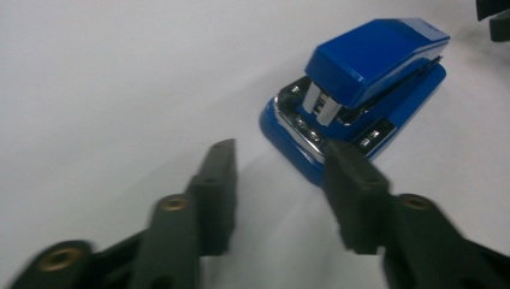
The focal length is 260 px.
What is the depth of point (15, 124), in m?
0.123
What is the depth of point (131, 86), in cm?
14.4
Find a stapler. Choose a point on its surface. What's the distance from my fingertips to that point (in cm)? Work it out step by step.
Where the fingertips would meet: at (277, 162), depth ≈ 11.4 cm
Stapler: at (375, 72), depth ≈ 9.5 cm
Ahead = object depth − fingertip depth = 9.5 − 11.4 = -1.9 cm
Right of the fingertips ≈ 3.4 cm
Down from the fingertips ≈ -3.4 cm
Total distance = √(ahead² + right² + down²) = √((-1.9)² + 3.4² + (-3.4)²) = 5.2 cm
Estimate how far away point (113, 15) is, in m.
0.174
